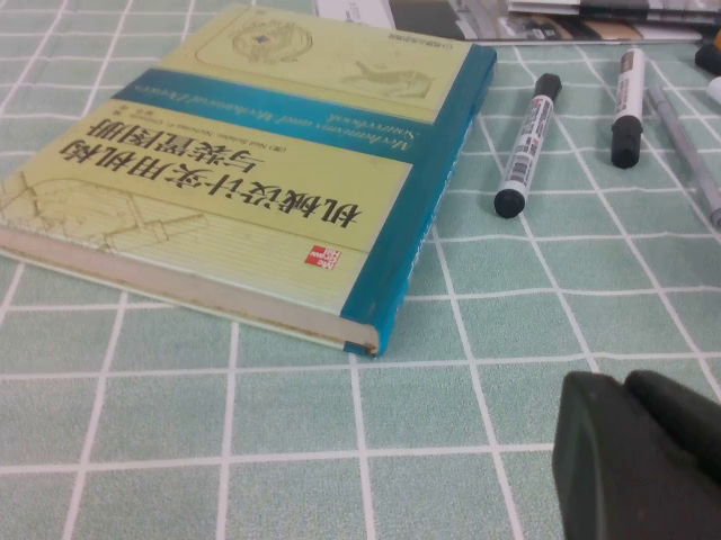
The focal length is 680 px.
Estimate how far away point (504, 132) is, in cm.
41.5
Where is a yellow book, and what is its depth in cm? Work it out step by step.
Position in the image: (237, 170)
Edge pixels: (95, 111), (438, 204)
Apparent size = √((438 − 95)² + (204 − 111)²) = 355 px
Real size ≈ 18.9 cm
Distance from the camera = focal length × real size ÷ apparent size = 680 × 18.9 ÷ 355 = 36.2 cm
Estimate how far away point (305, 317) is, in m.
0.275
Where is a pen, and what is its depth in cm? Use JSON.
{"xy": [527, 144], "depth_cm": 38.5}
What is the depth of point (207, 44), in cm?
43.3
